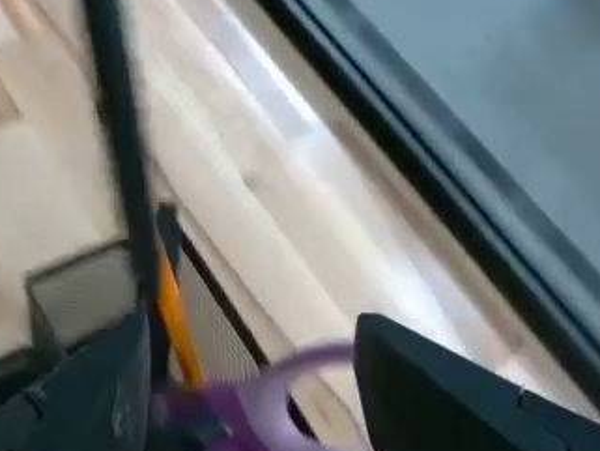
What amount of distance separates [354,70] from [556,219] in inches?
65.88

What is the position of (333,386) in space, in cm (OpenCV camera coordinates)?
(1.6, 8.3, 31.6)

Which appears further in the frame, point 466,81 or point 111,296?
point 466,81

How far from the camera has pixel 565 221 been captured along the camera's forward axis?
6.350 feet

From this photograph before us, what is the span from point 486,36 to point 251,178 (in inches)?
80.84

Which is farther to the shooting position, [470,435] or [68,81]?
[68,81]

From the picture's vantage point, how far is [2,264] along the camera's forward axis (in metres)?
0.270

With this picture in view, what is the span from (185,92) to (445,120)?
5.447 feet

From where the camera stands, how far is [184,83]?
36.5cm

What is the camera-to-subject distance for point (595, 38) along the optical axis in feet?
7.989

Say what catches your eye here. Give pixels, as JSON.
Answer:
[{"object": "dark pen", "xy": [103, 98]}, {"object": "orange pencil", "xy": [171, 315]}]

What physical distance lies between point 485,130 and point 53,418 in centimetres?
202.9

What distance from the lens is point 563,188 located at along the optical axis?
78.67 inches

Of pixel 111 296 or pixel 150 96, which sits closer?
pixel 111 296

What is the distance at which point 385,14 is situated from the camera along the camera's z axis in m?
2.050

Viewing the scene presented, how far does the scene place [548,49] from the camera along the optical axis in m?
2.298

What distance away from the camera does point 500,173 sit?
75.62 inches

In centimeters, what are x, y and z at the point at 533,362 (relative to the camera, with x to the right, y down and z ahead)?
(13.5, 8.0, 37.6)
